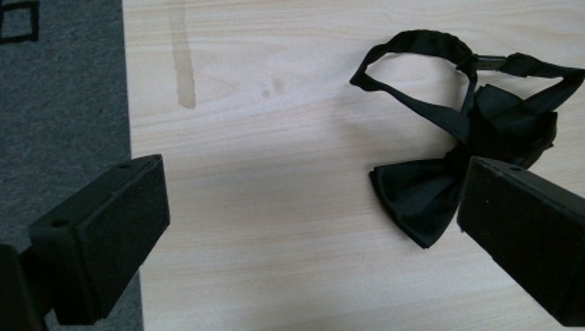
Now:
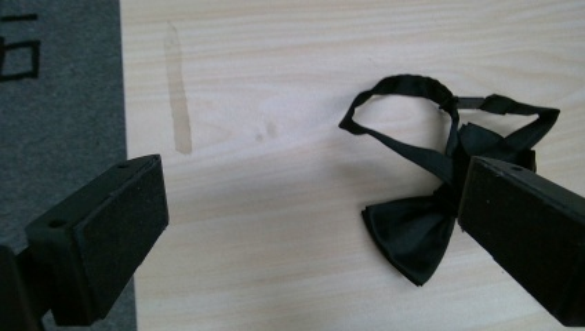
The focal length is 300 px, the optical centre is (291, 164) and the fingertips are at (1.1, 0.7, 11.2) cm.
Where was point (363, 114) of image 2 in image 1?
[376, 71]
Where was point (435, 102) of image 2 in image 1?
[452, 62]
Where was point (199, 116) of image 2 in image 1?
[203, 70]
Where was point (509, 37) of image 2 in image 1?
out of view
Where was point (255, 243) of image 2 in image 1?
[259, 201]
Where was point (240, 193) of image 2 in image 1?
[245, 150]
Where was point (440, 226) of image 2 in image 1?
[451, 190]
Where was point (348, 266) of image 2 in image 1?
[353, 227]
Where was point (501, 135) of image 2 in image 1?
[521, 98]
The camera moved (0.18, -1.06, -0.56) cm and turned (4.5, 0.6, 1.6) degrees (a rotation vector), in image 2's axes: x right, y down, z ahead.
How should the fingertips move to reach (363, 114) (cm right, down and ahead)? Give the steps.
Same point in image 1: (376, 71)
Lens distortion: small
Without the rotation = (376, 71) rotated by (-4.5, -0.6, -1.6) degrees = (369, 94)
Parallax in y = 94 - 114 = -20 px
Pixels from centre = 94 - 164 = -70 px
Depth = (focal length * move down - pixels from centre * move ahead) / parallax = (300 * (-1.06) - (-70) * (-0.56)) / (-20) = (-318 - 39.2) / (-20) = -357.2 / (-20) = 17.9 cm
Right of the camera ~ 4.4 cm
Down from the camera ~ -3.1 cm
Offset = (right, down, depth) - fingertips = (4.4, -3.1, 17.9) - (1.1, 0.7, 11.2) = (3.3, -3.8, 6.7) cm
Between the fingers? no
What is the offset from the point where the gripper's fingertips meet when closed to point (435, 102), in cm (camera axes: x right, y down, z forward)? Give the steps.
Same point in image 1: (452, 62)
Lens distortion: small
Without the rotation = (452, 62) rotated by (-4.5, -0.6, -1.6) degrees = (442, 84)
Parallax in y = 84 - 102 = -18 px
Pixels from centre = 84 - 164 = -80 px
Depth = (focal length * move down - pixels from centre * move ahead) / parallax = (300 * (-1.06) - (-80) * (-0.56)) / (-18) = (-318 - 44.8) / (-18) = -362.8 / (-18) = 20.2 cm
Right of the camera = (x - centre x) * depth / focal length = (435 - 291) * 20.2 / 300 = 9.7 cm
Down from the camera = (y - centre y) * depth / focal length = (102 - 164) * 20.2 / 300 = -4.2 cm
Offset = (right, down, depth) - fingertips = (9.7, -4.2, 20.2) - (1.1, 0.7, 11.2) = (8.6, -4.9, 9.0) cm
Between the fingers? no
